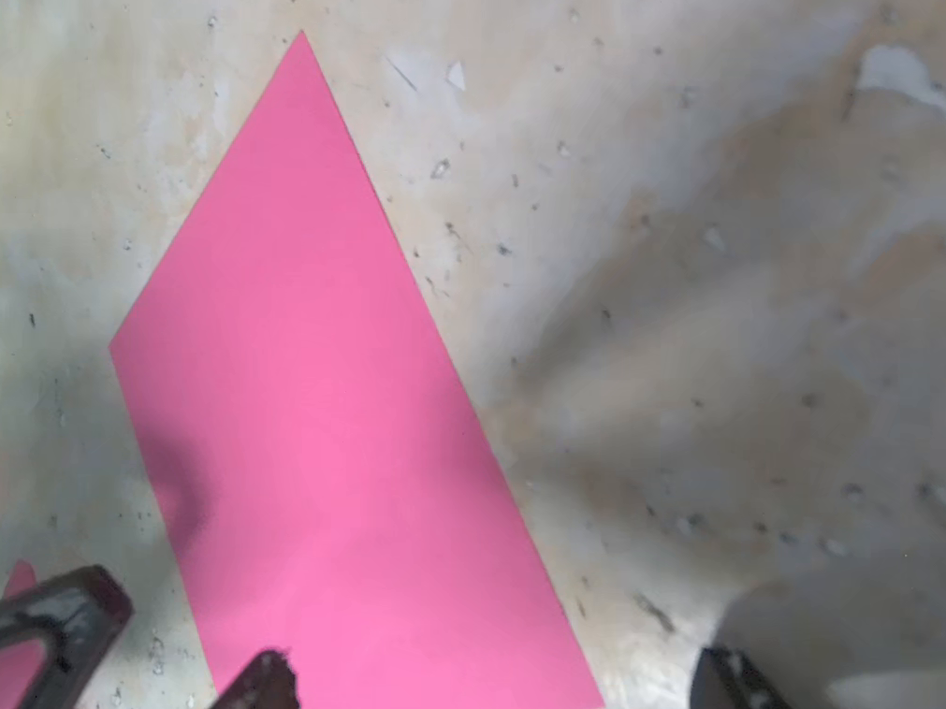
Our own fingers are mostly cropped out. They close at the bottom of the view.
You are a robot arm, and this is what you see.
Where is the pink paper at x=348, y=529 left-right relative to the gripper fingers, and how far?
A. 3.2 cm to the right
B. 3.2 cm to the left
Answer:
B
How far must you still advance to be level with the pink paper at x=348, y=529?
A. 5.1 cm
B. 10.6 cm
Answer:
A
